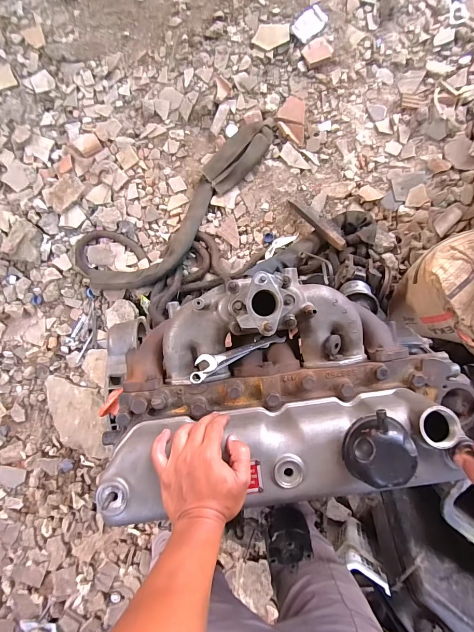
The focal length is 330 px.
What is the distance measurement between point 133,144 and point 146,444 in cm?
100.7

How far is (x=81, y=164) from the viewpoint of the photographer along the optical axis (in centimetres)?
109.0

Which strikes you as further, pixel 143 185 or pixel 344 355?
pixel 143 185

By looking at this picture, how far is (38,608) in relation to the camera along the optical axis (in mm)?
1107

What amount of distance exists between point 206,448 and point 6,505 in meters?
1.150

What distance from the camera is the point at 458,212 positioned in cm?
99.1

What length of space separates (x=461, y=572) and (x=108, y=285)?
117.3cm

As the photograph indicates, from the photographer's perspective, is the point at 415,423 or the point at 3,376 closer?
the point at 415,423

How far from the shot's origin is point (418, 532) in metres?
0.748

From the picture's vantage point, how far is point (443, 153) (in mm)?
1010

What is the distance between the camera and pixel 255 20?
1053 mm

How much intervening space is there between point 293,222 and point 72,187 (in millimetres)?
727

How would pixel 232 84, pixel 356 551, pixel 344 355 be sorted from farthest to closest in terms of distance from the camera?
pixel 232 84 → pixel 356 551 → pixel 344 355

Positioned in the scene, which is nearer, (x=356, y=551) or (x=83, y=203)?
(x=356, y=551)

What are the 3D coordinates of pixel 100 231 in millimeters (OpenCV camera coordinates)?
(-444, -276, 1085)

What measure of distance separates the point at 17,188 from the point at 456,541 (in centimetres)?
160.8

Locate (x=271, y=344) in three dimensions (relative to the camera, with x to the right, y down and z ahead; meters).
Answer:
(0.056, 0.047, 0.533)

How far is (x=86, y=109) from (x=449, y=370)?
127.1 centimetres

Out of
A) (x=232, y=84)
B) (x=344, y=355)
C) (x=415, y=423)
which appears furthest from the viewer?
(x=232, y=84)

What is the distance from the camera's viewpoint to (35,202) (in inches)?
43.60

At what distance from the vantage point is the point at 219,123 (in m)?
1.056

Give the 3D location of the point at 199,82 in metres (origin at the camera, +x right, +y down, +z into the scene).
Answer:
(-0.119, -0.737, 1.058)

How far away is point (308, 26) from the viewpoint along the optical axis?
103.4 cm
